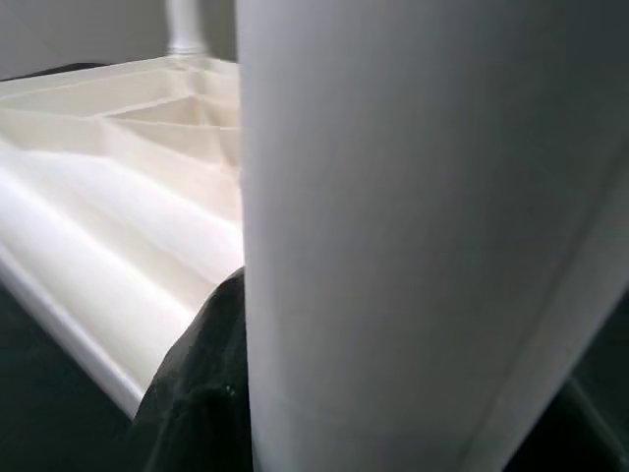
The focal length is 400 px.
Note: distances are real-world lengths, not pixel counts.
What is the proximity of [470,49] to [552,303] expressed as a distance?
0.037 metres

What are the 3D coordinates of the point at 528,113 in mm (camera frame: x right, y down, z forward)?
(22, -12, 41)

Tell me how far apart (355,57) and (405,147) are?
0.011 metres

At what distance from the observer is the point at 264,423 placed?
2.42 inches

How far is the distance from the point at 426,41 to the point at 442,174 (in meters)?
0.014

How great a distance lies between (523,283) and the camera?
0.172 feet

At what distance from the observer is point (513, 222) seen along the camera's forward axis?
0.156 feet

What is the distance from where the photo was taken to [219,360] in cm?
6.0

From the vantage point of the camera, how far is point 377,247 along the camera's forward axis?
0.051 m

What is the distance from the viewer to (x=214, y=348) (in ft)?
0.203

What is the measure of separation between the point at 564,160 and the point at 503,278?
0.053ft

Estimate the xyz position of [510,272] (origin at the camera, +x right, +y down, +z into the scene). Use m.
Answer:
(0.025, 0.005, 0.051)

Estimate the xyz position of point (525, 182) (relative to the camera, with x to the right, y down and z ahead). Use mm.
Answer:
(24, -5, 45)

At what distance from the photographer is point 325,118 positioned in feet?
0.153

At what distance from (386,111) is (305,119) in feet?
0.033

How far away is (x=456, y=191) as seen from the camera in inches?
1.79

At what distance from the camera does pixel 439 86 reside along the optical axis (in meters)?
0.041
